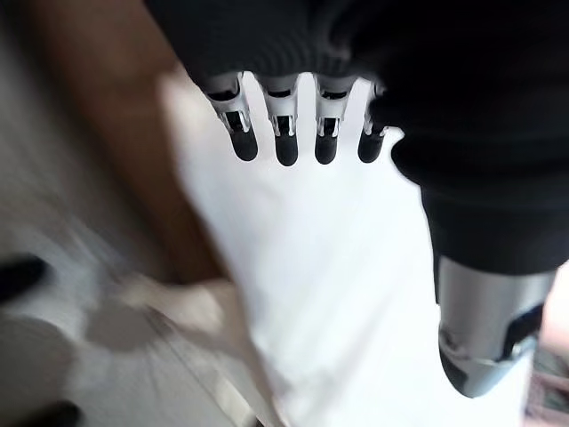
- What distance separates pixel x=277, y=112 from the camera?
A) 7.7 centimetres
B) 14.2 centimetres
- B)
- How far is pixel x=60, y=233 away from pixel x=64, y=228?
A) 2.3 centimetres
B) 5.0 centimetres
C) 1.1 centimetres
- C)
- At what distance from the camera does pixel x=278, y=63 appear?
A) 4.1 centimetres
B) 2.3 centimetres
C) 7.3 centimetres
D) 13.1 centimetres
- C)
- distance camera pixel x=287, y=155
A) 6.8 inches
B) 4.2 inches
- A)
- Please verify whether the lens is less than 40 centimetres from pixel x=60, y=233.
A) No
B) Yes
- A)
